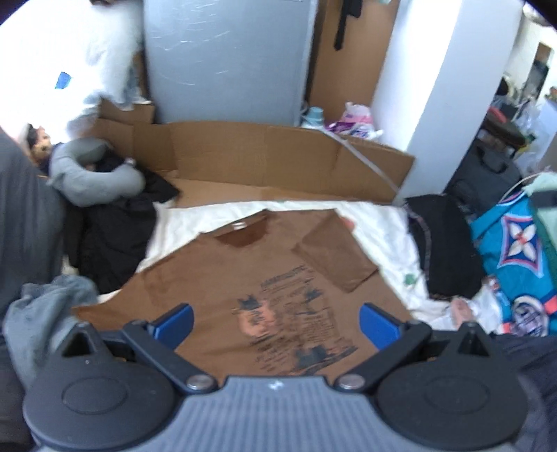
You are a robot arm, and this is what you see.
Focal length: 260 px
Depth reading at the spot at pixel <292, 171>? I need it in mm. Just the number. 751
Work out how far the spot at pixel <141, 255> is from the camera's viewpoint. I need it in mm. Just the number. 547
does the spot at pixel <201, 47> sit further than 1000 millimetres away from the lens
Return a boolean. False
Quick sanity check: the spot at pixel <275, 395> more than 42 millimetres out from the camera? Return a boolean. True
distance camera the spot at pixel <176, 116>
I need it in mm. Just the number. 631
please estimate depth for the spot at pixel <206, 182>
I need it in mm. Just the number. 790
